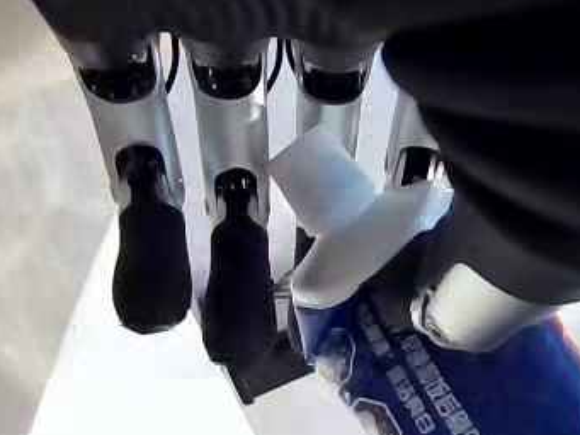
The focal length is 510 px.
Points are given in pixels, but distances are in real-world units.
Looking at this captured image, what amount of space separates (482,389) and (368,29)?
0.061 meters

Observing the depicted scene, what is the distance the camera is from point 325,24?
7.0cm

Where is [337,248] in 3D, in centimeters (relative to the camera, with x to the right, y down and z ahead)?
(1.0, 0.7, 10.6)

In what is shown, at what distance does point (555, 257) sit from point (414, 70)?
0.030 m

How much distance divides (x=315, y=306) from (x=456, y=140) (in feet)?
0.166

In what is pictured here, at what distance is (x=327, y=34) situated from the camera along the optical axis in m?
0.073

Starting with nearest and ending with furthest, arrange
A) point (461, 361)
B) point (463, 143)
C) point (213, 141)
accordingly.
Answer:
point (463, 143)
point (461, 361)
point (213, 141)

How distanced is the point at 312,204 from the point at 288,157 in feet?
0.047

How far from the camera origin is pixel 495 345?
84 millimetres

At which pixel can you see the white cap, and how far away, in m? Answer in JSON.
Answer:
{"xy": [334, 208], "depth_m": 0.111}

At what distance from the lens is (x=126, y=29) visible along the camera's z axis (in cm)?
8.5

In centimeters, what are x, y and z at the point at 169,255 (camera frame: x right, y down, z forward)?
(-2.5, 0.8, 10.7)

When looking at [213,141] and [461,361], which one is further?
[213,141]

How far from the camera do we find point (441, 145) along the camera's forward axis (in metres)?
0.072

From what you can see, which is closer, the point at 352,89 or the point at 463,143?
the point at 463,143

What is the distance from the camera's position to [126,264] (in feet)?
0.345

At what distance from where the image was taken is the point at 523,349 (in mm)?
84

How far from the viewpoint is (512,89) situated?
0.188 feet
